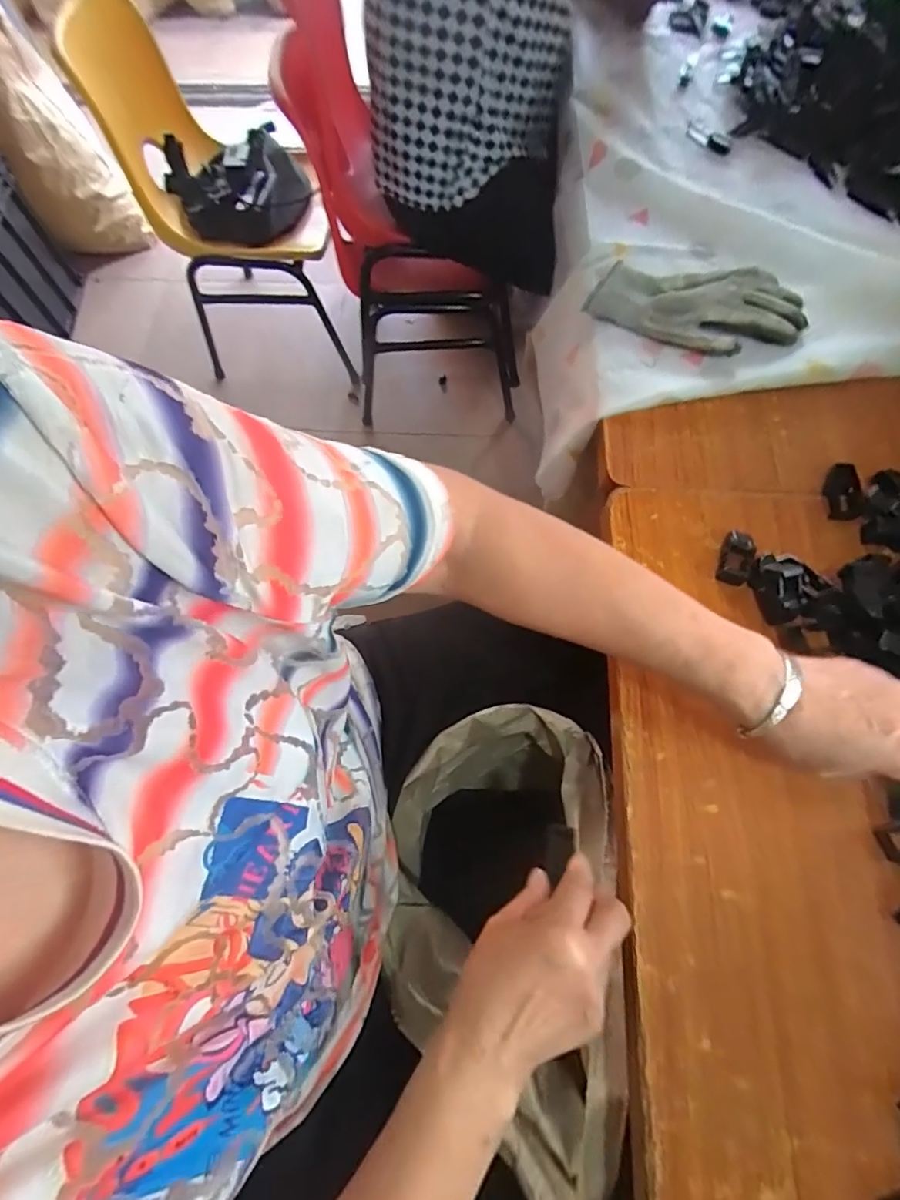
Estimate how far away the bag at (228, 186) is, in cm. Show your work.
Edge pixels: (164, 185), (312, 185)
Real size ≈ 29.1 cm
Size in pixels = 312 - 164 = 148 px
Focal length ≈ 520 px
Depth = focal length × real size / size in pixels = 520 × 29.1 / 148 = 102.2 cm
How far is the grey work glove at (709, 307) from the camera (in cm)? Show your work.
Edge pixels: (582, 307), (808, 320)
Real size ≈ 23.7 cm
Size in pixels = √((808 - 582)² + (320 - 307)²) = 226 px
Depth = focal length × real size / size in pixels = 520 × 23.7 / 226 = 54.5 cm
